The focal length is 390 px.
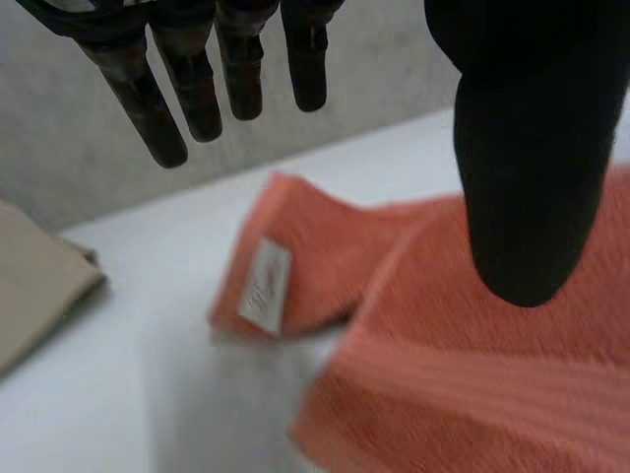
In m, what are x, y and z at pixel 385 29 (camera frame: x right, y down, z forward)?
(0.134, -0.408, 0.742)

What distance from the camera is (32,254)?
1.008 ft

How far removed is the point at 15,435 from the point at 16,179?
0.470m

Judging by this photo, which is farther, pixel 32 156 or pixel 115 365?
pixel 32 156

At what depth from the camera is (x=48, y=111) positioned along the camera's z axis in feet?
1.805

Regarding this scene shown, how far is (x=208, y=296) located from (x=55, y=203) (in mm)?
421

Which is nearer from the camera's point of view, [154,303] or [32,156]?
[154,303]

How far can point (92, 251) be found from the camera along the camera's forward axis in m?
0.423

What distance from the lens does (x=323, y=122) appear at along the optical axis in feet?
2.446

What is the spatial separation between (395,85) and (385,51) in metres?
0.068

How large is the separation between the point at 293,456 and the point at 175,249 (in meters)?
0.300

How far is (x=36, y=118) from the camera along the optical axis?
0.547 metres

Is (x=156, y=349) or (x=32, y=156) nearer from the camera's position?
(x=156, y=349)

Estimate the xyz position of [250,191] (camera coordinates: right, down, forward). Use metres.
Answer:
(-0.098, -0.072, 0.579)

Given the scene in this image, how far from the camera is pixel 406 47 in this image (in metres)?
0.775

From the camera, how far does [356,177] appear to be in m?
0.528

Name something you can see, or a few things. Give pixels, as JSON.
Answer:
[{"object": "white label", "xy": [263, 286]}]

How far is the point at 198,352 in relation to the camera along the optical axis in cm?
25.9
